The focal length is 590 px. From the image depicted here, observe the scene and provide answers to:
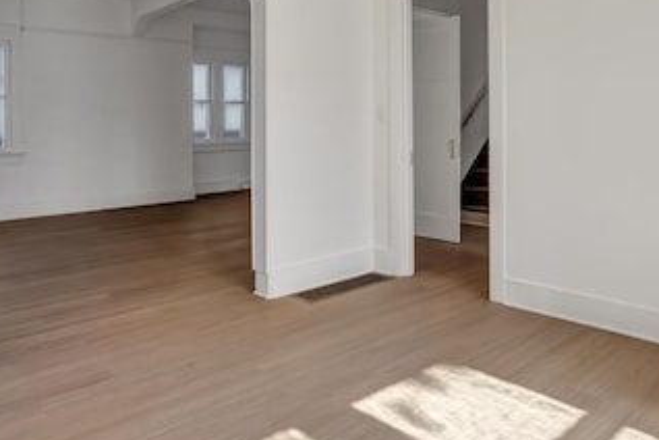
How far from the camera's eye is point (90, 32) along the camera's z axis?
8.24 metres

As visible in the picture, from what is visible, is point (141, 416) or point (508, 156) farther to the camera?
point (508, 156)

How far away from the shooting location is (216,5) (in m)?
9.00

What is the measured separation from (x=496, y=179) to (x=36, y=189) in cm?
646

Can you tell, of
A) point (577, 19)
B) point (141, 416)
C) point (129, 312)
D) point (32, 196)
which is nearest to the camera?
point (141, 416)

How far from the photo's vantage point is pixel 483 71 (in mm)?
7063

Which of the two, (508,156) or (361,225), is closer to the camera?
(508,156)

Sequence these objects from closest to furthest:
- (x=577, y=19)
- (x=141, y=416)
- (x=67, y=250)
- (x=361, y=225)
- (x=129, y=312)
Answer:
(x=141, y=416) → (x=577, y=19) → (x=129, y=312) → (x=361, y=225) → (x=67, y=250)

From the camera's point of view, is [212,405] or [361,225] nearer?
[212,405]

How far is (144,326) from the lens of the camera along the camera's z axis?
4033 millimetres

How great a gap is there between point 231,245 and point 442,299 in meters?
2.73

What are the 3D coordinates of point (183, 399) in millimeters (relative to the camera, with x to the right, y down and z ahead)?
(-677, 824, 3031)

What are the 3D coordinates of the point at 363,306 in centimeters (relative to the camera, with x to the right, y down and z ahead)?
(26, 58, 431)

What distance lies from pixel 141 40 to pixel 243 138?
8.58 feet

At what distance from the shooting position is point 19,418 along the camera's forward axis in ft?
9.59

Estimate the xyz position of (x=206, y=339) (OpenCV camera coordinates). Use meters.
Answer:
(-0.72, 0.69, 3.78)

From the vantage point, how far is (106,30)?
27.5 ft

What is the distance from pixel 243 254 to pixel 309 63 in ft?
7.29

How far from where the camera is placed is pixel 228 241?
21.6ft

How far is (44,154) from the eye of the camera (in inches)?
321

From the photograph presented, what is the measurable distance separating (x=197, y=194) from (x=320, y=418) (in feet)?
25.5

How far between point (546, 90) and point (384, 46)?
61.4 inches

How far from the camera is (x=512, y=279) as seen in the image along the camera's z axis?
416 centimetres
